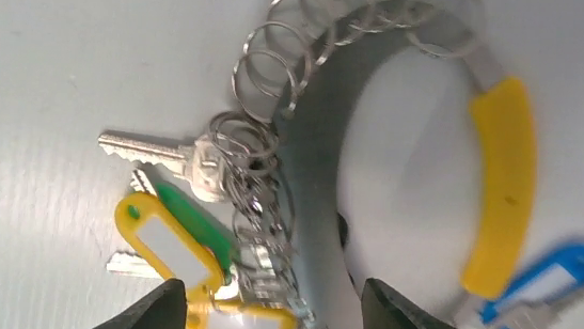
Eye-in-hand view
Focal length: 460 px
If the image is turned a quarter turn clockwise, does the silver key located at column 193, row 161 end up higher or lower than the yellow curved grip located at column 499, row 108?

higher

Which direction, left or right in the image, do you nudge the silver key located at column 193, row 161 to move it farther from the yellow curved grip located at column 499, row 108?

left

